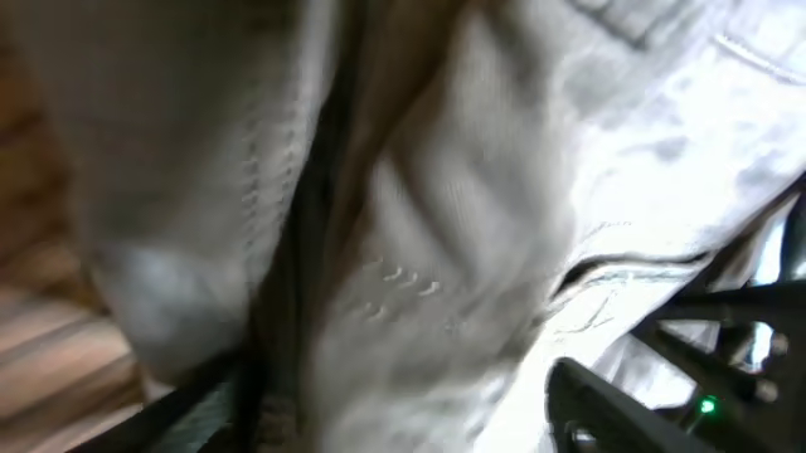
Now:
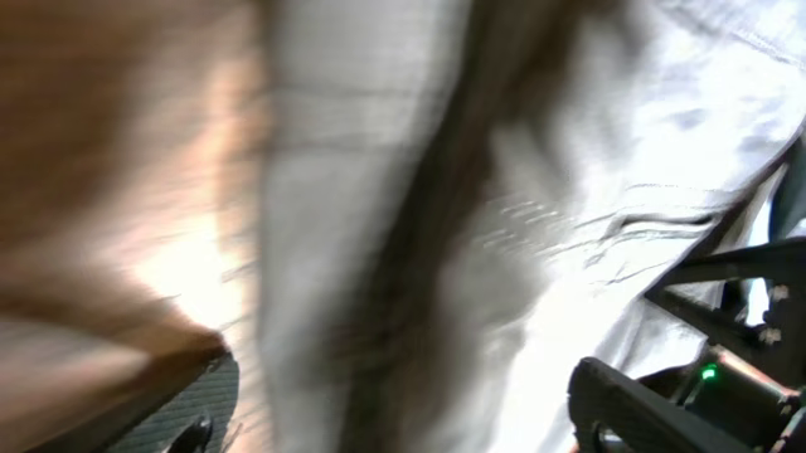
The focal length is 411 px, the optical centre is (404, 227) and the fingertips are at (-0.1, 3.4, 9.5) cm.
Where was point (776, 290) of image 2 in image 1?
[775, 337]
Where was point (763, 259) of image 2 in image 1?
[762, 302]
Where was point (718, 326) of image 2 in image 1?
[708, 372]
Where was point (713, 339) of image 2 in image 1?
[702, 385]
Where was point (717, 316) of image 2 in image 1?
[709, 360]
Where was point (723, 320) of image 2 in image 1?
[715, 366]
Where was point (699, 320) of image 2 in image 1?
[689, 363]
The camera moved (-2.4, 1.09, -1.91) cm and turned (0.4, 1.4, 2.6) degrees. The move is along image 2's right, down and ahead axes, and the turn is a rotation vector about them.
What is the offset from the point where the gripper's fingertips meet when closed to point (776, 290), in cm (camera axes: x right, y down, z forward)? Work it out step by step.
Match in image 1: (775, 337)
Lens distortion: small
Corrected for the turn = (775, 337) rotated by (-0.4, -1.4, -2.6) degrees = (762, 321)
Shift in y = 321 − 290 = 31 px
Pixels from centre = 321 − 227 = 94 px
Depth = (focal length × move down − pixels from centre × move ahead) ÷ shift = (411 × 1.09 − 94 × (-1.91)) ÷ 31 = (447.99 − (-179.54)) ÷ 31 = 627.53 ÷ 31 = 20.2 cm
Right of the camera ≈ 18.6 cm
Down from the camera ≈ 3.1 cm
From the fingertips = (right, down, depth) − fingertips = (18.6, 3.1, 20.2) − (-0.1, 3.4, 9.5) = (18.7, -0.3, 10.7) cm
Between the fingers? no
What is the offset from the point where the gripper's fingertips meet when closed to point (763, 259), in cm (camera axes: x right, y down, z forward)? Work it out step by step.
Match in image 1: (762, 302)
Lens distortion: small
Corrected for the turn = (762, 302) rotated by (-0.4, -1.4, -2.6) degrees = (748, 288)
Shift in y = 288 − 259 = 29 px
Pixels from centre = 288 − 227 = 61 px
Depth = (focal length × move down − pixels from centre × move ahead) ÷ shift = (411 × 1.09 − 61 × (-1.91)) ÷ 29 = (447.99 − (-116.51)) ÷ 29 = 564.5 ÷ 29 = 19.5 cm
Right of the camera ≈ 17.3 cm
Down from the camera ≈ 1.5 cm
From the fingertips = (right, down, depth) − fingertips = (17.3, 1.5, 19.5) − (-0.1, 3.4, 9.5) = (17.4, -1.9, 10.0) cm
Between the fingers? no
